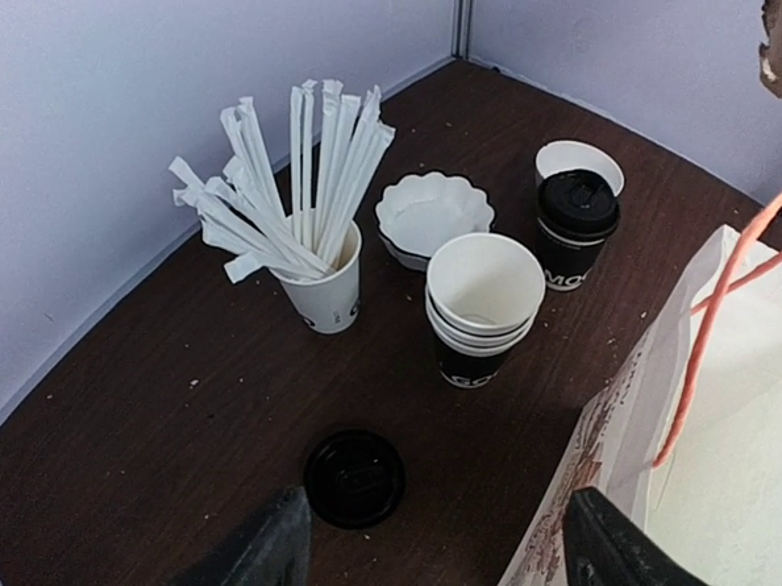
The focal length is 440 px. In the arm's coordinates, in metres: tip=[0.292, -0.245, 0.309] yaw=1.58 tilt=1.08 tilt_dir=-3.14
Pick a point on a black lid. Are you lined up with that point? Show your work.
Black lid: pixel (356, 481)
Spot straight below the gripper: (430, 557)
Offset right in the picture ≈ -0.066 m
Offset up in the picture ≈ 0.065 m
Picture right, in the arm's axes = (cos(yaw), sin(yaw)) = (cos(1.58), sin(1.58)) = (-0.009, 1.000)
Picture up, in the arm's axes = (-sin(yaw), cos(yaw)) = (-1.000, -0.009)
Move = offset right × picture right + offset up × picture up = -0.066 × (-0.009, 1.000) + 0.065 × (-1.000, -0.009) = (-0.064, -0.067) m
New position = tip + move = (0.292, -0.245) + (-0.064, -0.067) = (0.228, -0.312) m
Distance to move = √((-0.064)² + (-0.067)²) = 0.093 m
Lined up (within 0.02 m)? 0.093 ≥ 0.02, so no
